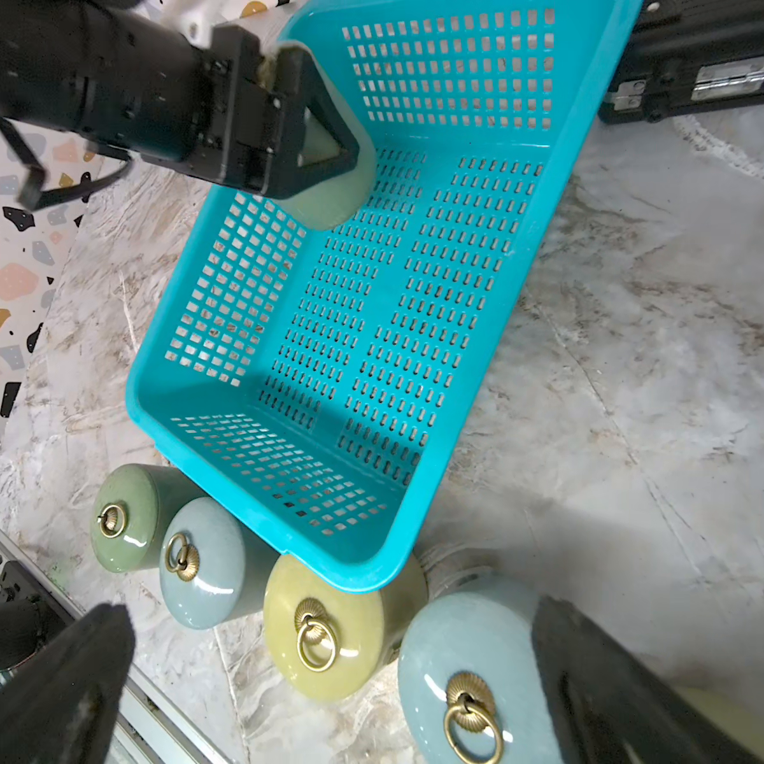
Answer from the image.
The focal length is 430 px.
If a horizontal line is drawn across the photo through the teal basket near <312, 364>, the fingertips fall below it.
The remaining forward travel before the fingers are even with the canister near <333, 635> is 8.4 centimetres.
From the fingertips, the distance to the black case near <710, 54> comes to 35.0 centimetres.
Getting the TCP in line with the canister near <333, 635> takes 0.2 centimetres to the left and 12.6 centimetres down.
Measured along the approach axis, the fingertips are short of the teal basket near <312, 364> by 29.1 centimetres.
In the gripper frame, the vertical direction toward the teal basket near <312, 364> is down.
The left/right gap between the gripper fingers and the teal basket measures 2.3 centimetres to the left.
